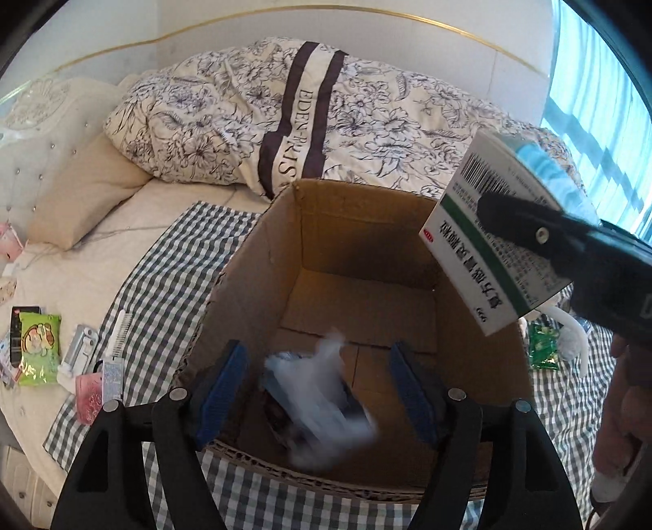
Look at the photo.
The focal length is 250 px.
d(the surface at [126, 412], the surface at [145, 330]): 0.273 meters
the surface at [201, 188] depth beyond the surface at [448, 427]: 0.472 meters
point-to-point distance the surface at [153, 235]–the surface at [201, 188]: 0.185 meters
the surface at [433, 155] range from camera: 0.485 meters
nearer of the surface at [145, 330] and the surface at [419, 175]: the surface at [145, 330]
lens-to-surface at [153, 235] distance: 0.414 meters
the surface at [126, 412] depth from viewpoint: 0.063 meters
